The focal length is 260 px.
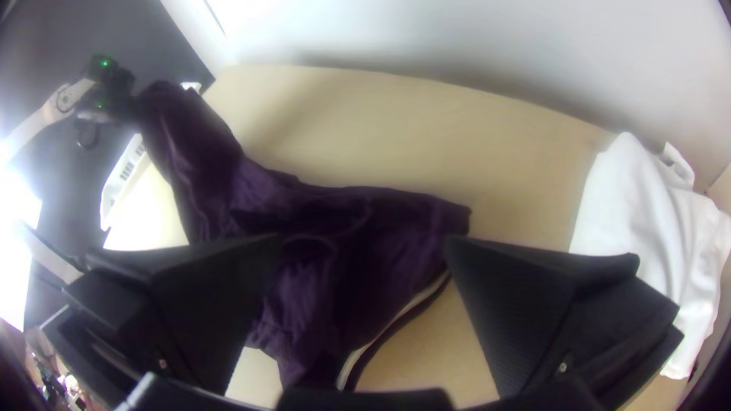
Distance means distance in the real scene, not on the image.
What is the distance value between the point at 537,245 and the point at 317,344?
0.235 metres

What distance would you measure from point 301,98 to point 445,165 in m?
0.290

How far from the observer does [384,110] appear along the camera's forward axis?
1.236 feet

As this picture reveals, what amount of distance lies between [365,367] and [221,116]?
21.81 inches

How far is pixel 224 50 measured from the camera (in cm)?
108.3

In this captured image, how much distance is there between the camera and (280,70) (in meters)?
0.545

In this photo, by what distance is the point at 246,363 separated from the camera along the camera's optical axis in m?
0.225

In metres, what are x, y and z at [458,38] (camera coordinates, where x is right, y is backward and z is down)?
(0.197, -0.480, -0.291)

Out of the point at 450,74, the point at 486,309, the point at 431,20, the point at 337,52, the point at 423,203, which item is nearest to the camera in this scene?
the point at 486,309

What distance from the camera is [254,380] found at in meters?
0.210

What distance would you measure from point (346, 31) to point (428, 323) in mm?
684

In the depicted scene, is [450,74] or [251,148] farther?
[450,74]

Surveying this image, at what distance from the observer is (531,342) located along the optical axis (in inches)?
1.85

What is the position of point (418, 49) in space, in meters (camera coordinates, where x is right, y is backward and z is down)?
(0.125, -0.567, -0.298)

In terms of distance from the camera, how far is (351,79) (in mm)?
443

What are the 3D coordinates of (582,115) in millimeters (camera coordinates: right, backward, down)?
(488, -427, -134)

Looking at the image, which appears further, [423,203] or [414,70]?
[414,70]

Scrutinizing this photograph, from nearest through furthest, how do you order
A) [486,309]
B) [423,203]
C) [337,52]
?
[486,309], [423,203], [337,52]

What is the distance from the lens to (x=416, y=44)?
0.556 meters

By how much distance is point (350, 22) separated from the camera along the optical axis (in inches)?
23.41

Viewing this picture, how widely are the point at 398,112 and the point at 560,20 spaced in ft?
1.171

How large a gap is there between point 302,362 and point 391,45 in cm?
65.4
